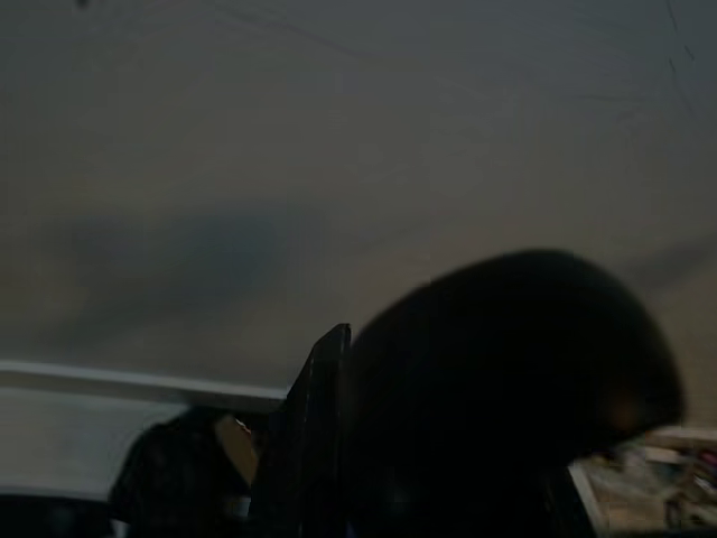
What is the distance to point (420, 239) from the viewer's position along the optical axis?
0.43 meters

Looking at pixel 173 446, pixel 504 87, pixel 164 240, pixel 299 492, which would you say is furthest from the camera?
pixel 173 446

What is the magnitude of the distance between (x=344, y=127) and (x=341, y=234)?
117 mm

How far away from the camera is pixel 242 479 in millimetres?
730

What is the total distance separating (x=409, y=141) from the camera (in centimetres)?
34.6

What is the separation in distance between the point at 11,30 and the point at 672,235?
53.7cm

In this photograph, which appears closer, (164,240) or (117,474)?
(164,240)

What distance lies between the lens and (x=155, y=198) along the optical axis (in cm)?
40.0

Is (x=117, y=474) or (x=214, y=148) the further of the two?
(x=117, y=474)

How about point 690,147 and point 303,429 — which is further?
point 690,147

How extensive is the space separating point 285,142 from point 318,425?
11.98 inches

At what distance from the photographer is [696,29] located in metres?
0.28

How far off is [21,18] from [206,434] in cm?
61.8

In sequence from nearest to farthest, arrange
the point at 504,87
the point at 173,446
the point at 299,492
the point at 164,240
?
the point at 299,492 → the point at 504,87 → the point at 164,240 → the point at 173,446

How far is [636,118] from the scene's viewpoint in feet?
1.07

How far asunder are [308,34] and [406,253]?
219mm

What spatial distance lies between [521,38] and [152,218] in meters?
0.34

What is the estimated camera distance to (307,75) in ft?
1.01

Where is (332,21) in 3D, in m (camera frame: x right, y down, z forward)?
(-0.020, -0.151, 0.280)

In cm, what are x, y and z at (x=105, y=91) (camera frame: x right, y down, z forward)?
(-18.3, -12.5, 32.1)

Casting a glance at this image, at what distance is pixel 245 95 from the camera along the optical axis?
321 mm

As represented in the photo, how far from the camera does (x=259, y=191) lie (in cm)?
39.0

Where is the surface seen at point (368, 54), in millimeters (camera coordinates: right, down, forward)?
(2, -138, 295)
